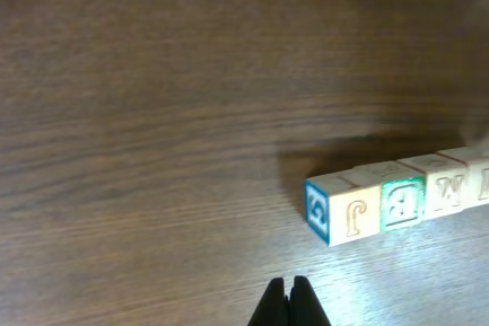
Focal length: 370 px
To find the pale-wood block at (445, 172) in a copy of this photo flipped top-to-bottom, should you look on the right or left? Answer: right
If a tool sweeps the pale-wood block at (445, 172) rightward in the camera image, does the pale-wood block at (445, 172) get closer to the pale-wood lettered cube at (342, 203)? Answer: no
